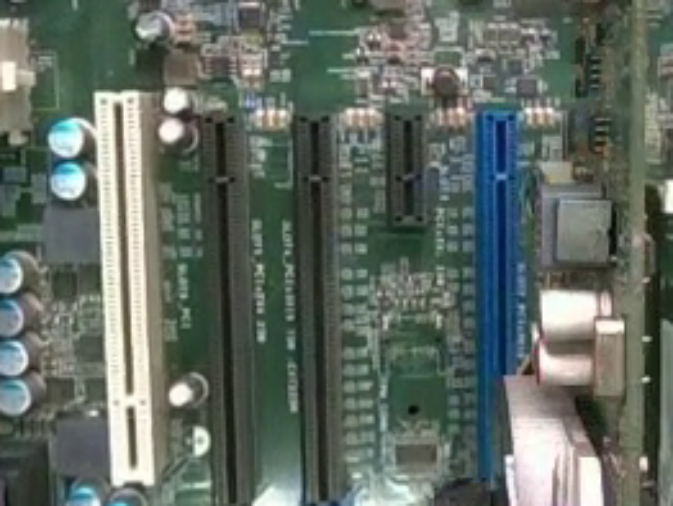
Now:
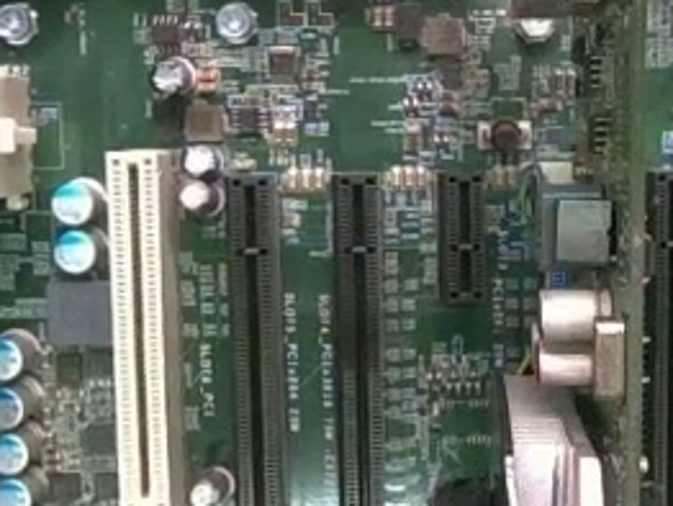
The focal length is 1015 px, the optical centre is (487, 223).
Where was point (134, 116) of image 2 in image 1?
[120, 63]
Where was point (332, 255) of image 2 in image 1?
[293, 186]
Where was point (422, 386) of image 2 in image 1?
[373, 302]
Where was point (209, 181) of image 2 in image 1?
[184, 119]
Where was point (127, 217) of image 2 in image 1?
[113, 149]
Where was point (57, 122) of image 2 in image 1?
[53, 68]
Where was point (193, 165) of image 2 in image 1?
[171, 104]
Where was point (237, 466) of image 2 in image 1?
[211, 373]
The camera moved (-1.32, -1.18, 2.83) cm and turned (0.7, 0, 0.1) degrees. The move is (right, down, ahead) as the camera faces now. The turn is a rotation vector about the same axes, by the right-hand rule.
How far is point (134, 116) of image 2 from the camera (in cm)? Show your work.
In image 1: (120, 63)
Lens distortion: small
Without the rotation = (120, 63) rotated by (-0.7, 0, -0.1) degrees = (120, 76)
Disparity in y = 76 − 116 = -40 px
Pixels from centre = 76 − 223 = -147 px
Depth = (focal length × move down − pixels from centre × move ahead) / disparity = (1015 × (-1.18) − (-147) × 2.83) / (-40) = (-1197.7 − (-416.01)) / (-40) = -781.69 / (-40) = 19.5 cm
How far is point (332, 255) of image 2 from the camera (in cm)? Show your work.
In image 1: (293, 186)
Lens distortion: small
Without the rotation = (293, 186) rotated by (-0.7, 0, -0.1) degrees = (293, 199)
Disparity in y = 199 − 255 = -56 px
Pixels from centre = 199 − 223 = -24 px
Depth = (focal length × move down − pixels from centre × move ahead) / disparity = (1015 × (-1.18) − (-24) × 2.83) / (-56) = (-1197.7 − (-67.92)) / (-56) = -1129.78 / (-56) = 20.2 cm
